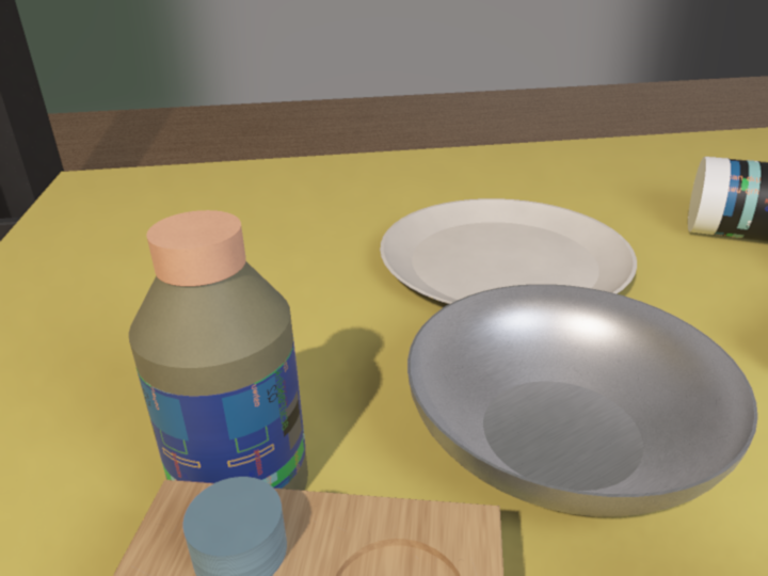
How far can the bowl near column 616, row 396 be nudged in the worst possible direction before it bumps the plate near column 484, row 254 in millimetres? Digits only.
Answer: 20
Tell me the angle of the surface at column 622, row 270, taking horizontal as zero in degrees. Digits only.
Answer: 30
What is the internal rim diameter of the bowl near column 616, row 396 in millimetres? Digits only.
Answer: 136
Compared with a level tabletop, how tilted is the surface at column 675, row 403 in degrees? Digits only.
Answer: 35
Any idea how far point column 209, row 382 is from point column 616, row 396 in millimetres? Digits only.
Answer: 194
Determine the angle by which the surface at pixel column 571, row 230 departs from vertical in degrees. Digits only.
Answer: 65
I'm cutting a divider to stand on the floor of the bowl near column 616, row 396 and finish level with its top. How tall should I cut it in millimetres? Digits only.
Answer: 36
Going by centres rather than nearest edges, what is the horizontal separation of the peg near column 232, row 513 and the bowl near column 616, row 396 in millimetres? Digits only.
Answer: 150
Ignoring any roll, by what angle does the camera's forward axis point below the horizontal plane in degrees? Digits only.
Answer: 30
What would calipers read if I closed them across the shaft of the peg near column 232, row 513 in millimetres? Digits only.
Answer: 28
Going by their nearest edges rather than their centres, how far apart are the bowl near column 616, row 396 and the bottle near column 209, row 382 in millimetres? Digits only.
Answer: 44
